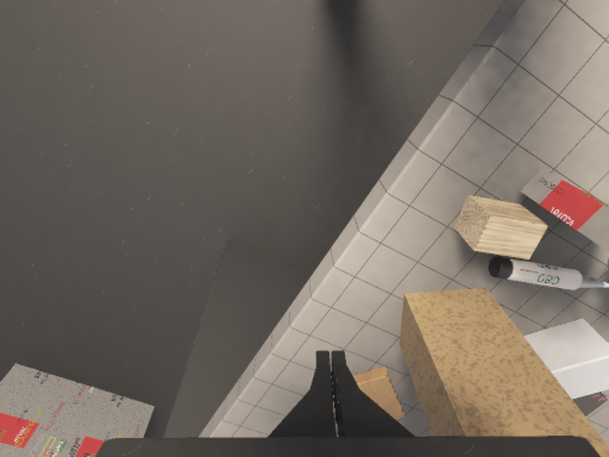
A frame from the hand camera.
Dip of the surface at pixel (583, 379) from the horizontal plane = 0°
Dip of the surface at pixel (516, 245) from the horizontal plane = 0°
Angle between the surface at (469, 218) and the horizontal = 90°
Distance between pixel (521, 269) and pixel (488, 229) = 67 mm
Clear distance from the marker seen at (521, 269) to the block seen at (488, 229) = 15 mm
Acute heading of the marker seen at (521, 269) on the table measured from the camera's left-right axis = 12°
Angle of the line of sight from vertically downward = 28°
